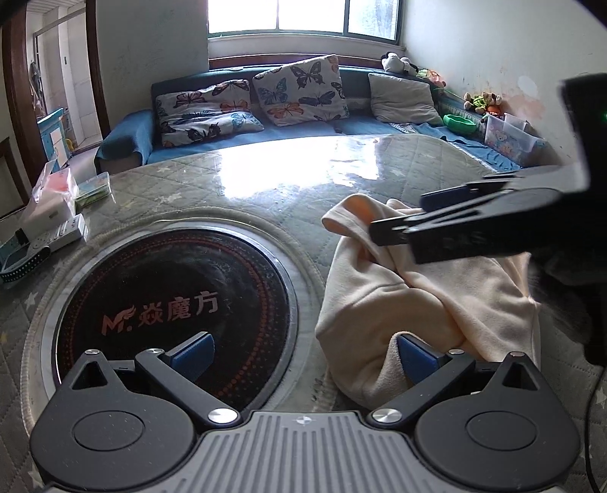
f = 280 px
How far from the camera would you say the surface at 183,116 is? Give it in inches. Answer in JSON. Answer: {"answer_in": 53.0}
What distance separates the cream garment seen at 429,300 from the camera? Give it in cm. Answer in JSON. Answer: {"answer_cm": 17.2}
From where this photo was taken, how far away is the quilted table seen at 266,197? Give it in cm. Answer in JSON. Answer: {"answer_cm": 33.4}
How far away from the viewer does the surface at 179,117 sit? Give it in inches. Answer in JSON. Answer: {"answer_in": 52.8}
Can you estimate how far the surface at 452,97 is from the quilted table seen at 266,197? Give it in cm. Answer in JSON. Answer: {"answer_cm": 236.9}
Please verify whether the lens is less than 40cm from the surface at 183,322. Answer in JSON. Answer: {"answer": true}
